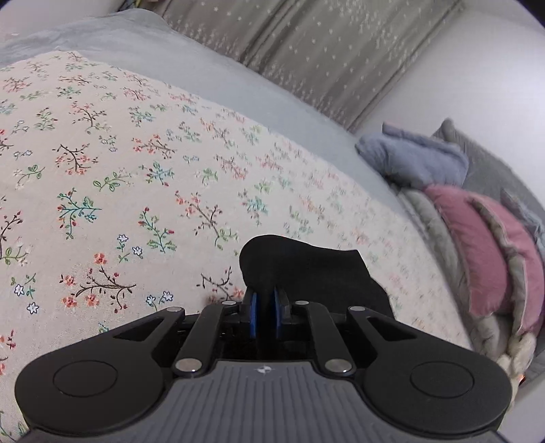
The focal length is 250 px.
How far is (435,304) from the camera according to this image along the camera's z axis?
1.520ft

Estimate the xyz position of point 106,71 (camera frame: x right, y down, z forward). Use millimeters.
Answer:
(-273, -282, 309)

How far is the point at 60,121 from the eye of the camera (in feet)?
0.637

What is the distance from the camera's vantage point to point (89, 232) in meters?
0.161

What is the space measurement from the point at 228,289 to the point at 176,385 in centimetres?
15.5

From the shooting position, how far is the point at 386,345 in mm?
66

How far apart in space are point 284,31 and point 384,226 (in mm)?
1842

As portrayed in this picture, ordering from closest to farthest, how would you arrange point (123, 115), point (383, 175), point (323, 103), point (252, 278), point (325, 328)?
point (325, 328)
point (252, 278)
point (123, 115)
point (383, 175)
point (323, 103)

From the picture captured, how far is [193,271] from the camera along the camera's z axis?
0.649 feet

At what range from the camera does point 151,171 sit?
23.8 cm

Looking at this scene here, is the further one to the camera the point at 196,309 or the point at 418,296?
the point at 418,296

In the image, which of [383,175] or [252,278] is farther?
[383,175]

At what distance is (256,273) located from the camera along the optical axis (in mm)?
147

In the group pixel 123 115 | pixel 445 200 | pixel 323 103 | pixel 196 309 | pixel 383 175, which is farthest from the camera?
pixel 323 103

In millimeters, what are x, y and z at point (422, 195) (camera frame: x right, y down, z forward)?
(614, -153, 842)

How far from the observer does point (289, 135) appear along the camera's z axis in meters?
0.564

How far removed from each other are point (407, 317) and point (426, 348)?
0.359 m

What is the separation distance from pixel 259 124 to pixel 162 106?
0.214 meters

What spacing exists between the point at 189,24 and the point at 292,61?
0.893 metres

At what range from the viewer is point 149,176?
0.761ft

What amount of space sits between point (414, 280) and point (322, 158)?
35.9 centimetres

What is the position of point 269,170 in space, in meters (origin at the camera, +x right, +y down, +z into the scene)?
(0.008, -0.097, 0.381)

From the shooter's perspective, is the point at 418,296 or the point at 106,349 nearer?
the point at 106,349
